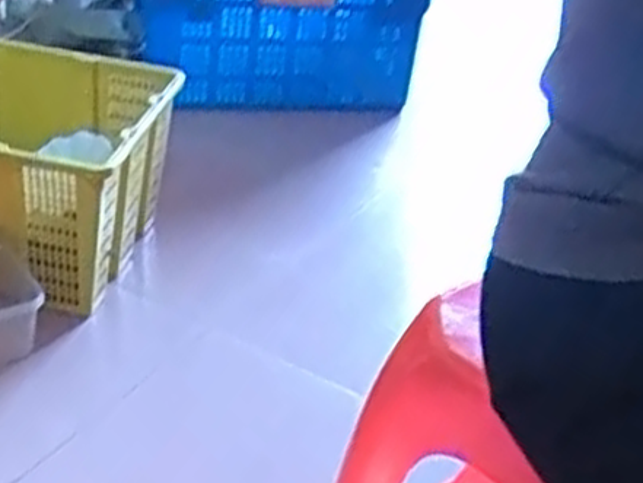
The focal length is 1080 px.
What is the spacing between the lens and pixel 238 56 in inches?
83.65

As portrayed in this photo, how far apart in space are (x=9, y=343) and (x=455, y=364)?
0.886 m

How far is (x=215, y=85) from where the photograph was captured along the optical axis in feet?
6.855

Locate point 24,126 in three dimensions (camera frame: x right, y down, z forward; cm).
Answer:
(-48.1, -18.6, 172.8)

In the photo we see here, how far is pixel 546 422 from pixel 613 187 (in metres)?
0.150

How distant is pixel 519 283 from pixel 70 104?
4.028 ft

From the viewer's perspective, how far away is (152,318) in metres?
1.670

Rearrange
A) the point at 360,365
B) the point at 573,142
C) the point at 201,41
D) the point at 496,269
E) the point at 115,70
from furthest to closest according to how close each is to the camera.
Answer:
the point at 201,41 → the point at 115,70 → the point at 360,365 → the point at 496,269 → the point at 573,142

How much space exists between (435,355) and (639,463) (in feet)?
0.678

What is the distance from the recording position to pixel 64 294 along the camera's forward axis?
4.673 feet

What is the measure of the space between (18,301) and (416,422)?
0.809 m

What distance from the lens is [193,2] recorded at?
6.919 ft

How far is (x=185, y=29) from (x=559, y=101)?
5.107 ft

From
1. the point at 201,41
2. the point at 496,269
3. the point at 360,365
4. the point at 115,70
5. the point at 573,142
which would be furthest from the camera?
the point at 201,41

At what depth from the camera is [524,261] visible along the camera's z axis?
611 mm

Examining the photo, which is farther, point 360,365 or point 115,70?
point 115,70

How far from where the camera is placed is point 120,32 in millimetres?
2228

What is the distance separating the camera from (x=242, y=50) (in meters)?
2.114

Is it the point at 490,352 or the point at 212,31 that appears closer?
the point at 490,352

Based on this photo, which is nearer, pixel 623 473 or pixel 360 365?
pixel 623 473

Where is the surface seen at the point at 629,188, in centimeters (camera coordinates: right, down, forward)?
(15.1, -2.6, 54.5)

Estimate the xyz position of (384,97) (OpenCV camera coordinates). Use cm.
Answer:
(11.7, -27.0, 203.5)

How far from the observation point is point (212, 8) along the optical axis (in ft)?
6.903
